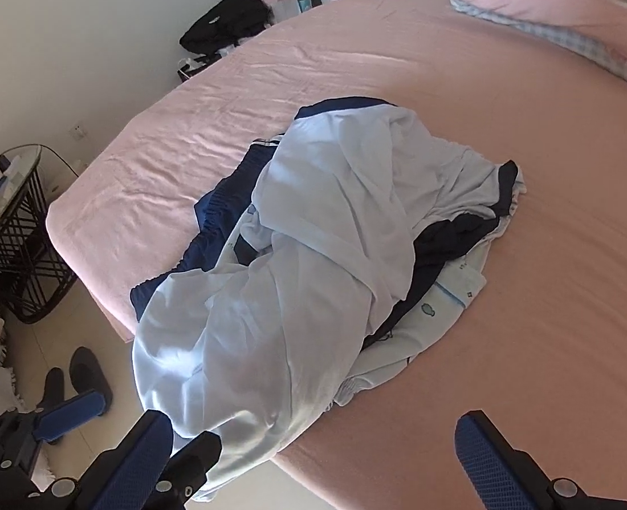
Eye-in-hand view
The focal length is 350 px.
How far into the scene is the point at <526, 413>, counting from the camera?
I'd say 0.205m.
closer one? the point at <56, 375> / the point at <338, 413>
The point at <338, 413> is closest.
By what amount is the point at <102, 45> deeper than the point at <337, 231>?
1.129m more distance.
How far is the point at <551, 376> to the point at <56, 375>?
It's about 1.284m.
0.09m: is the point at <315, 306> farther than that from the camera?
yes
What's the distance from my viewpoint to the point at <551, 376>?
Somewhere near 0.215m.
